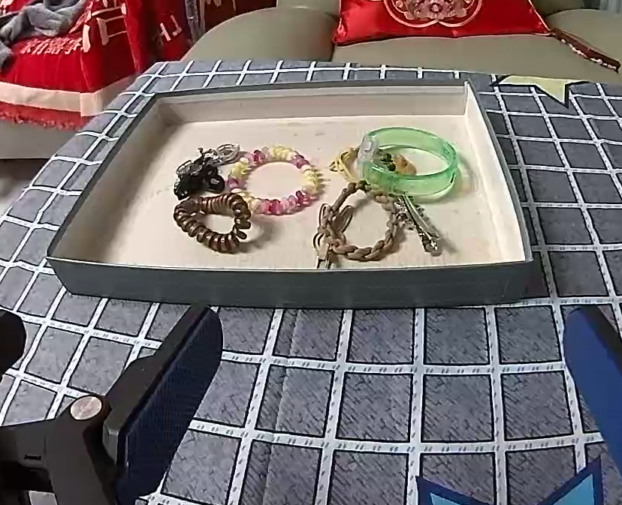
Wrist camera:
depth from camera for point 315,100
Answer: 38.9cm
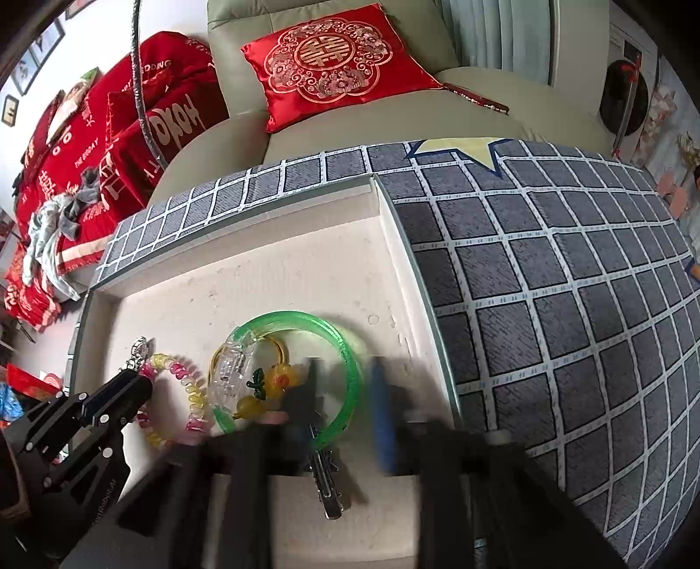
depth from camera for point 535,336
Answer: 11.9cm
